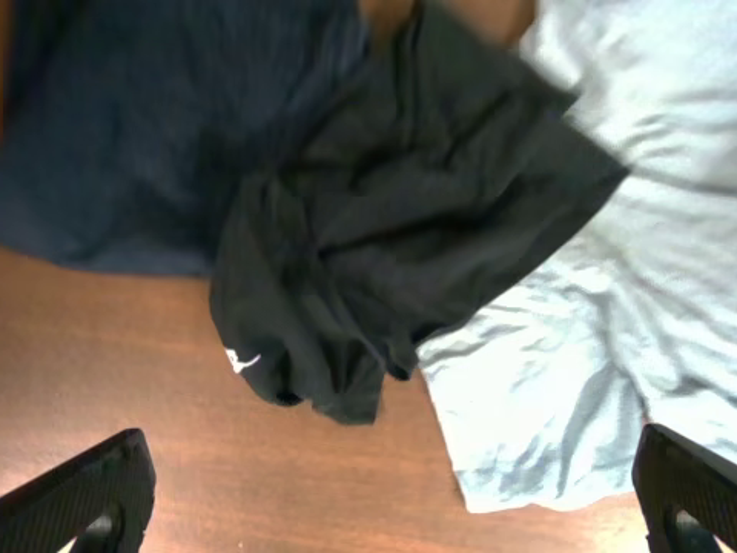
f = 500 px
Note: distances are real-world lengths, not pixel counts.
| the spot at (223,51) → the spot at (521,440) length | 0.366 m |
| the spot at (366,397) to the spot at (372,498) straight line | 0.079 m |
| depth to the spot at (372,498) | 0.384 m |
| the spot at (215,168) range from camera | 0.370 m |
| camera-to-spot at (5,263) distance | 0.394 m |
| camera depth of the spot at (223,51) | 0.356 m |
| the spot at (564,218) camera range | 0.382 m |
